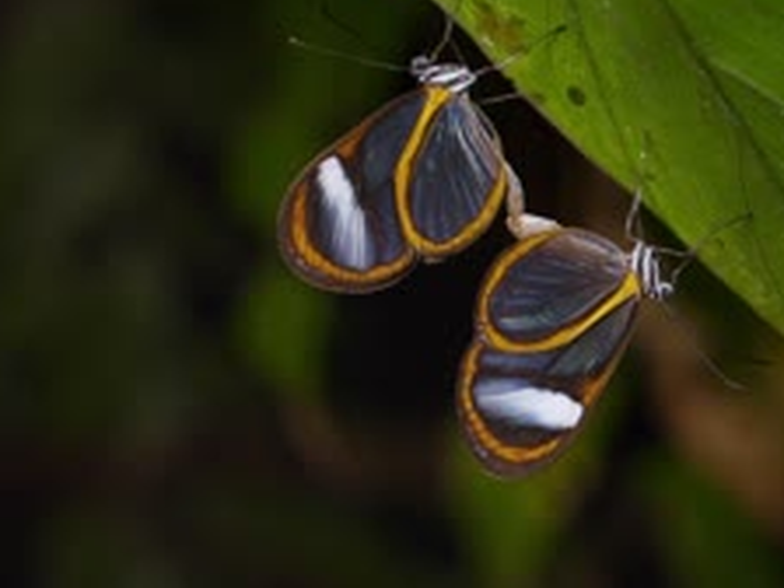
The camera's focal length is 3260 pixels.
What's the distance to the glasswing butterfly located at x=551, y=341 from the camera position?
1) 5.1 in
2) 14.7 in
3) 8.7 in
2) 14.7 in
